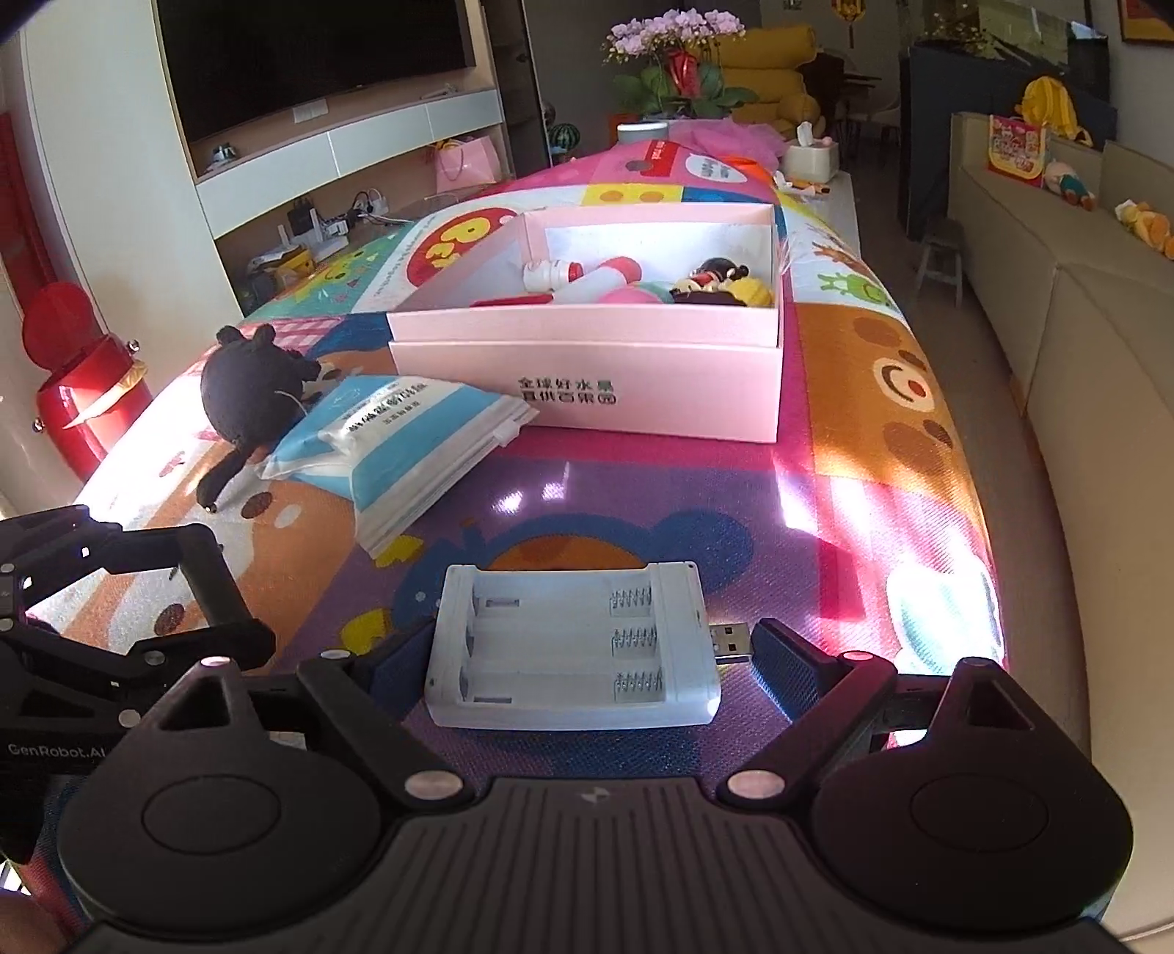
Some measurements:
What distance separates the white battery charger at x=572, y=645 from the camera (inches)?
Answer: About 4.9in.
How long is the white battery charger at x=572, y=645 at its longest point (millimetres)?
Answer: I'd say 64mm.
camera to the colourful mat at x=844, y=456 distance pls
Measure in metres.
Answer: That's 0.238m.
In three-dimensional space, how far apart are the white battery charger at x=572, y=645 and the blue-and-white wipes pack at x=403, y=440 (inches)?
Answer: roughly 5.4in
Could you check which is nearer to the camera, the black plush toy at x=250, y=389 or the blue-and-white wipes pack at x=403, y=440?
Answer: I'd say the blue-and-white wipes pack.
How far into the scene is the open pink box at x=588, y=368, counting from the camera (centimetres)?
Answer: It's about 24.9cm away.
